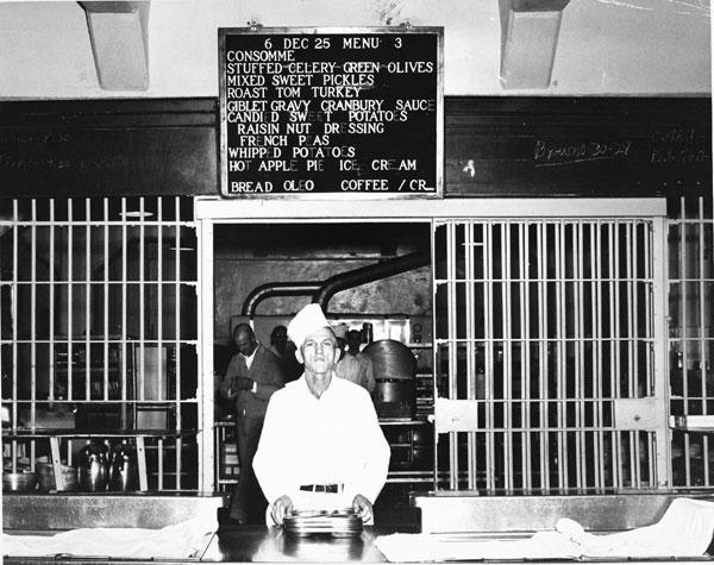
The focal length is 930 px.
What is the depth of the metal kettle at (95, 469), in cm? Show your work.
Edge pixels: (93, 440), (93, 492)
Real span: about 30.2 cm
Apparent span = 492 - 440 = 52 px
Depth = focal length * real span / apparent span = 930 * 30.2 / 52 = 540.1 cm
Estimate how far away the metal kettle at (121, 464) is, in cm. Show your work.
Edge pixels: (123, 441), (123, 492)
Real span: about 30.8 cm
Apparent span = 492 - 441 = 51 px
Depth = focal length * real span / apparent span = 930 * 30.8 / 51 = 561.6 cm
